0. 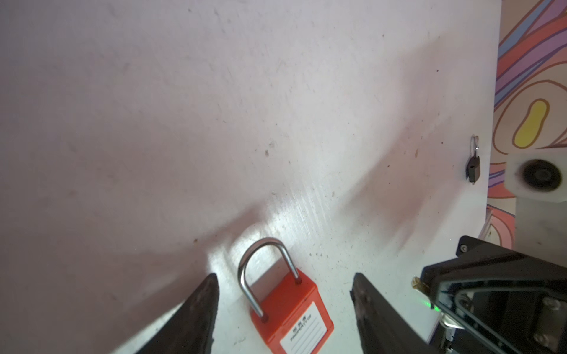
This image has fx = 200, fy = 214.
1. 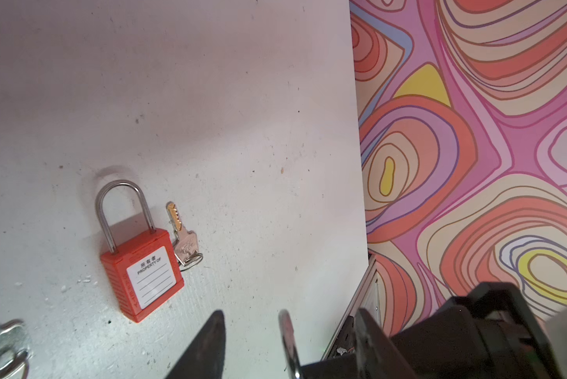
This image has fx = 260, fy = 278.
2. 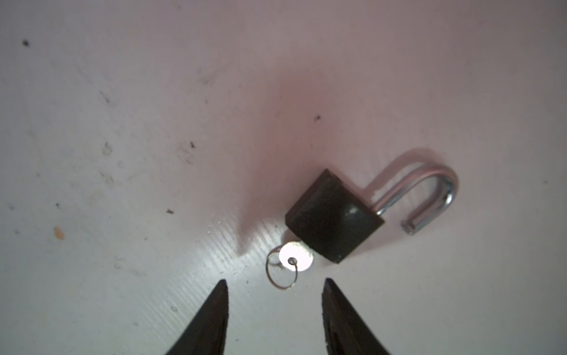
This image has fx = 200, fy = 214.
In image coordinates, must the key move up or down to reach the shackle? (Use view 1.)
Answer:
up
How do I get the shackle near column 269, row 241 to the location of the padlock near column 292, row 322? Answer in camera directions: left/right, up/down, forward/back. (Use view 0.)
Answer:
right 0.5 inches / down 1.6 inches / back 0.0 inches
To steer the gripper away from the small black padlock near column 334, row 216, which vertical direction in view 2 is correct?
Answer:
down
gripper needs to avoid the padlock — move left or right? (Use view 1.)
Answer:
right
